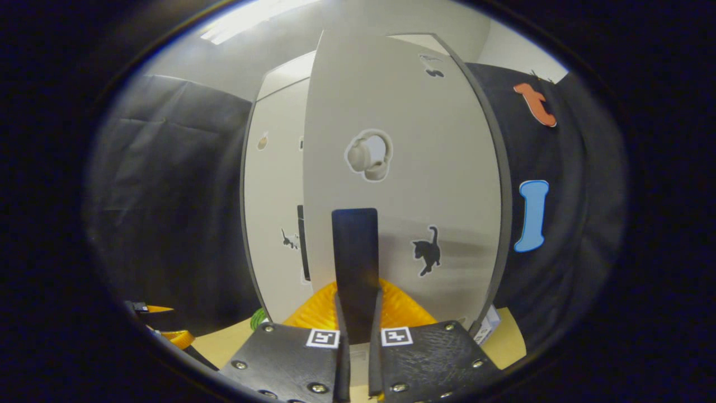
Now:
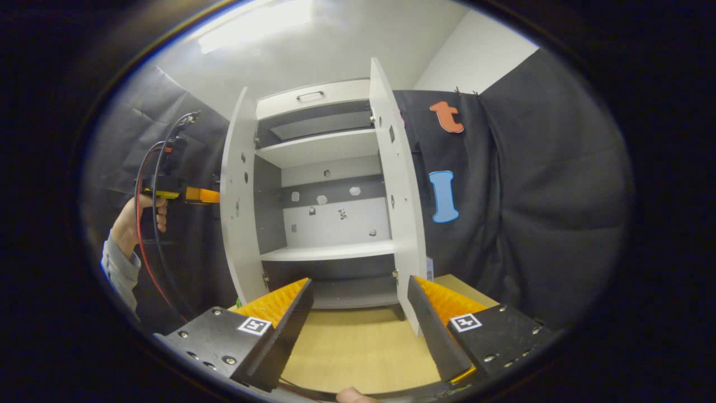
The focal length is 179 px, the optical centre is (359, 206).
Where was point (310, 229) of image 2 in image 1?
hidden
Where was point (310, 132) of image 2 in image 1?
hidden
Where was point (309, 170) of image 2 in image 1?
hidden
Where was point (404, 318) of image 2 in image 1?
hidden
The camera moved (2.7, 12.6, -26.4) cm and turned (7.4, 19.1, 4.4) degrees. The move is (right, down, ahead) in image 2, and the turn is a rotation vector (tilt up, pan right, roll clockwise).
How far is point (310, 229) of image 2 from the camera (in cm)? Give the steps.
In image 1: hidden, so can't triangulate
Estimated depth ≈ 81.2 cm
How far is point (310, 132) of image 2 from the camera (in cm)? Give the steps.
In image 1: hidden, so can't triangulate
Estimated depth ≈ 76.6 cm
